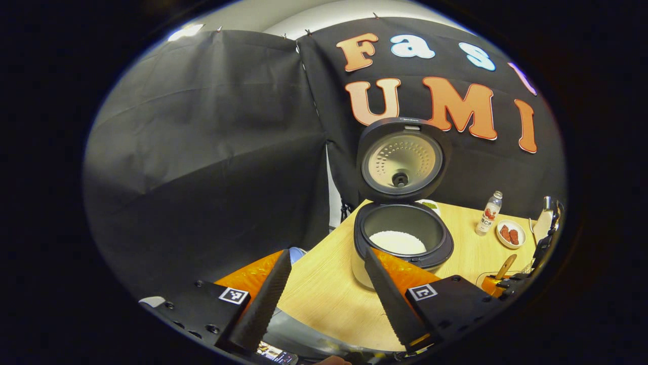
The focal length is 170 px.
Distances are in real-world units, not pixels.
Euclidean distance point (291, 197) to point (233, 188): 39 centimetres
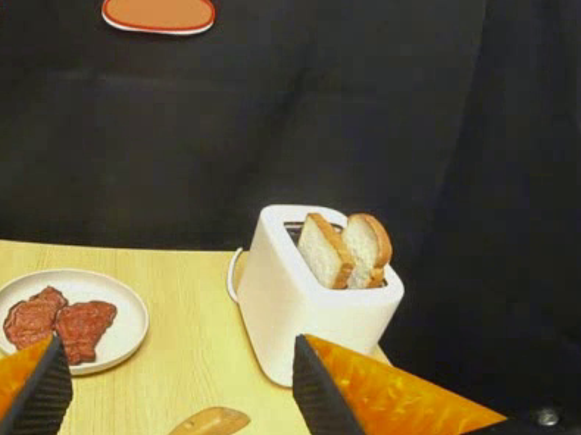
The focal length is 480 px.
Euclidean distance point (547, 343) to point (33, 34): 99 centimetres
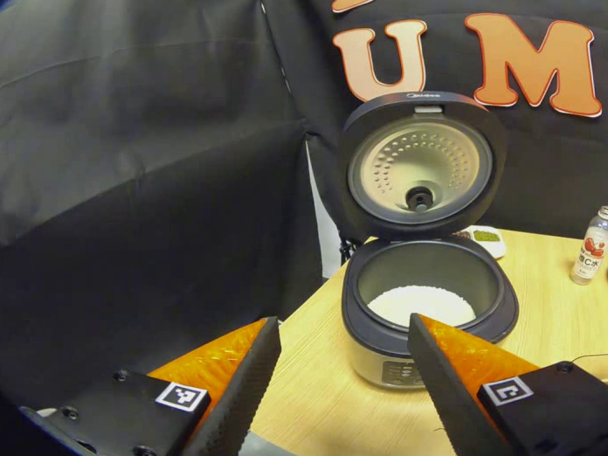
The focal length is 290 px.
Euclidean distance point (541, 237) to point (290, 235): 91 centimetres
